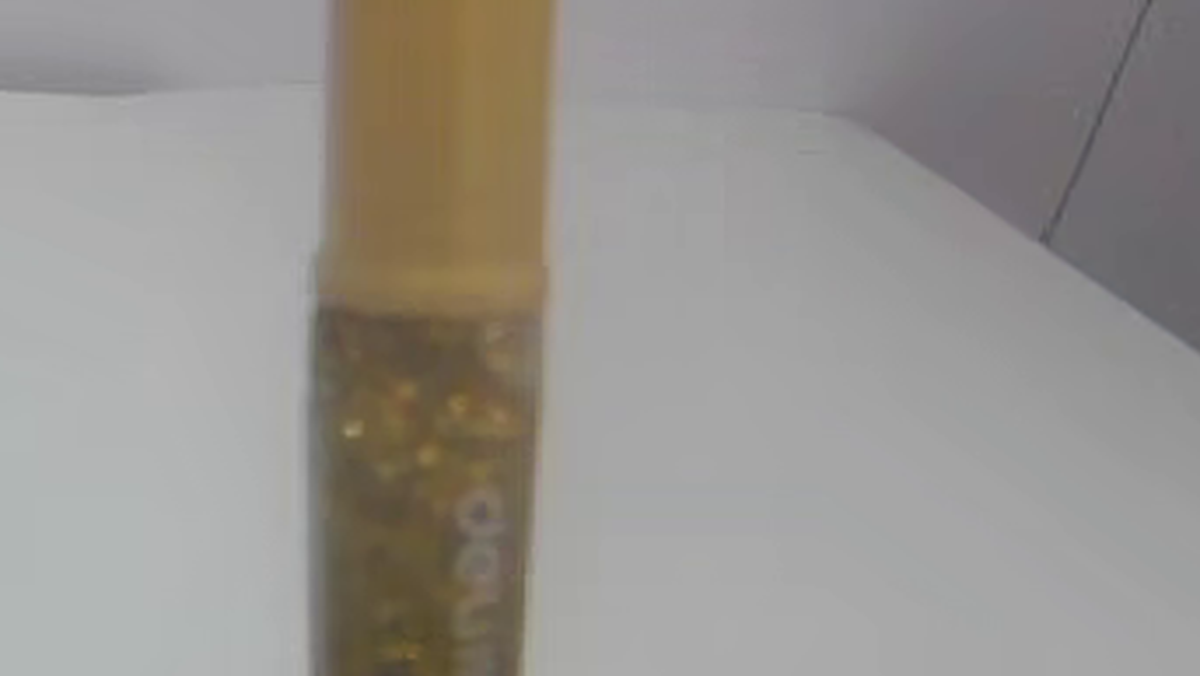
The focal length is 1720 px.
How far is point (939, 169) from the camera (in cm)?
103.3
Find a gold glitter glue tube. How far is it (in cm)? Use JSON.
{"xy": [439, 47], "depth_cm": 9.1}
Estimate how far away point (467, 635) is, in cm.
10.1
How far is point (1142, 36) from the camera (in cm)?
102.0
